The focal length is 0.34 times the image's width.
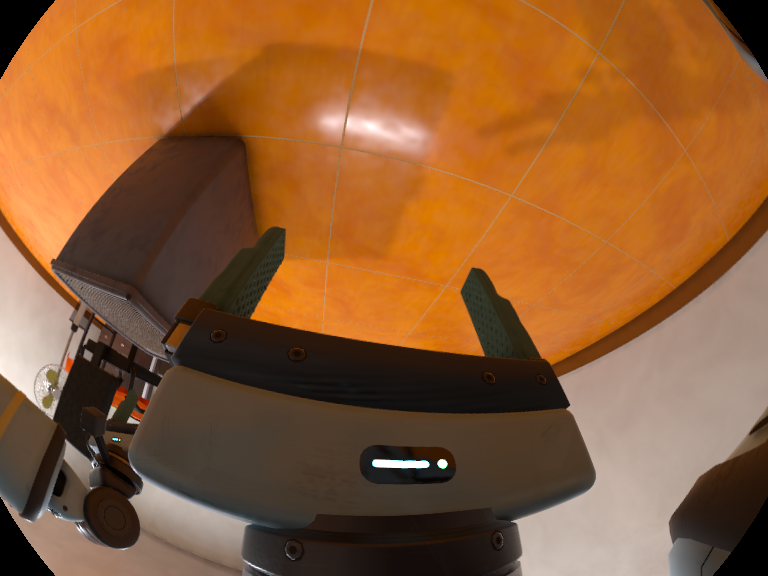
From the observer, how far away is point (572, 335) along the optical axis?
3.601 feet

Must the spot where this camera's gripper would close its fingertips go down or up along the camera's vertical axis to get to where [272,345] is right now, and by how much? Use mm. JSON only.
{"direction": "down", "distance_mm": 29}

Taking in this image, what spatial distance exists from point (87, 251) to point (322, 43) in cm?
50.4

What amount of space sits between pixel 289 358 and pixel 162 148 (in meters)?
0.652

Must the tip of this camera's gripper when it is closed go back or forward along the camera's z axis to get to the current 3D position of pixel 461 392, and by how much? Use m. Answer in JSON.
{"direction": "back", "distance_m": 0.092}

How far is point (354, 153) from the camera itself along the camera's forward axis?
474mm

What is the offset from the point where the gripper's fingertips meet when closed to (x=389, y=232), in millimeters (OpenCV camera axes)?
(17, -124, 502)

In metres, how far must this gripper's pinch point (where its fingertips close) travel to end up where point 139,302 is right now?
0.327

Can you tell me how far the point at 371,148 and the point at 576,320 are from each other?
1.110 metres

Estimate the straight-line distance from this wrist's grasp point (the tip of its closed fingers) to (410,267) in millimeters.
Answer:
619

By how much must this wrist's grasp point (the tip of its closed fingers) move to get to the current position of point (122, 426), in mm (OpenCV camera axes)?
(-325, 189, 26)

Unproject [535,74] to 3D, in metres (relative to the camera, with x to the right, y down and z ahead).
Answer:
(0.257, -0.363, 0.289)

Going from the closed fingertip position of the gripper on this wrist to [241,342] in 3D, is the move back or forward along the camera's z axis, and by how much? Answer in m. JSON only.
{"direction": "back", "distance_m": 0.096}

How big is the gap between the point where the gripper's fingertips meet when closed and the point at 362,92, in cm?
38.8

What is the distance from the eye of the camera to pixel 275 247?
125 mm

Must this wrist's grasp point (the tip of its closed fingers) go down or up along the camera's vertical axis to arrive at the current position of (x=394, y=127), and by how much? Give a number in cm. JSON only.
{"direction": "up", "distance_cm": 27.9}

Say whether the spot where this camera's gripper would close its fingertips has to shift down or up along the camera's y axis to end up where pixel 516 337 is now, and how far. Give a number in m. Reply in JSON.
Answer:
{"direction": "down", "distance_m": 0.037}

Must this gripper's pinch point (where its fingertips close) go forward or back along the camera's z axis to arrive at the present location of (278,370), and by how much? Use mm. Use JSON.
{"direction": "back", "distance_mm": 99}

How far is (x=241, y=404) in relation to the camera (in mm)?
43

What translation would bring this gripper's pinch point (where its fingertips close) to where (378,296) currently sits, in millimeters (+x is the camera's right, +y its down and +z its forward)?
(-16, 45, 758)
